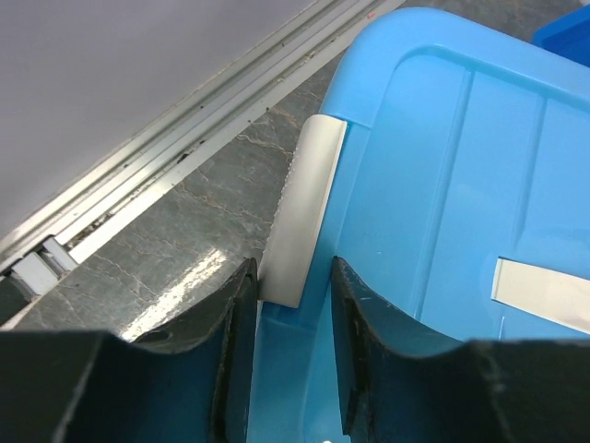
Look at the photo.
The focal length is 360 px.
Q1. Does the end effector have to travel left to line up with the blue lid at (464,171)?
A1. No.

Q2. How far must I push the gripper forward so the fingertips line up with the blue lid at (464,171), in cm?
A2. 5.4

